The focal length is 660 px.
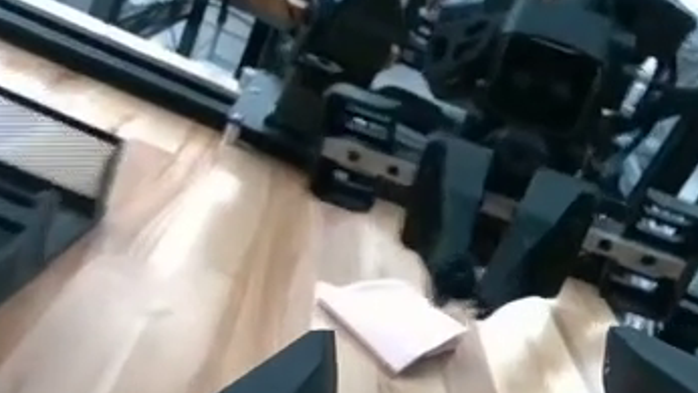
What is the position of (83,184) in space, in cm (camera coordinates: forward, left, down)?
(41.6, 15.9, -0.6)

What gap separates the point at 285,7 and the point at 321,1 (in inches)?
41.32

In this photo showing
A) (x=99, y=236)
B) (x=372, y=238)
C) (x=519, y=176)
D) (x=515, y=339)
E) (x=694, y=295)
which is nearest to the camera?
(x=519, y=176)

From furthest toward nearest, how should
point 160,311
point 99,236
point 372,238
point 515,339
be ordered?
point 372,238 > point 515,339 > point 99,236 > point 160,311

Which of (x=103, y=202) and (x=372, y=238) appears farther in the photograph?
(x=372, y=238)

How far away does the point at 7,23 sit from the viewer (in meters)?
0.622

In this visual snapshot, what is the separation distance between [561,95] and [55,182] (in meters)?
0.304

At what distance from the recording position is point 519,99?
0.999ft

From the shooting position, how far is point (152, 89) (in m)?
0.637

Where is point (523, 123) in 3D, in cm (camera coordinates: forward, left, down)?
(30.7, -8.3, -3.4)

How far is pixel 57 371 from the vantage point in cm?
30.0

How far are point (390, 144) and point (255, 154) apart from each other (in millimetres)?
342

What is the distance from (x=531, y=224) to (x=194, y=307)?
20.6cm

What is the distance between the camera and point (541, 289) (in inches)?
10.66

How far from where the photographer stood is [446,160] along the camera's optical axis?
285 mm

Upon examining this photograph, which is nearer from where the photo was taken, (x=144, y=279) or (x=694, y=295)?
(x=144, y=279)

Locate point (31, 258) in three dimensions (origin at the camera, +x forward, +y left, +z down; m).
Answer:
(0.341, 0.157, 0.032)

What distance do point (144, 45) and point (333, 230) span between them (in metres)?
0.328

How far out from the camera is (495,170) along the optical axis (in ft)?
0.982

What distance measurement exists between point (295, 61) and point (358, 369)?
33.9 centimetres

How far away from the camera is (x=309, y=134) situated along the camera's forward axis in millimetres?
649

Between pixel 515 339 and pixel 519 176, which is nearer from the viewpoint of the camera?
pixel 519 176

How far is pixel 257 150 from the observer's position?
63.6 centimetres
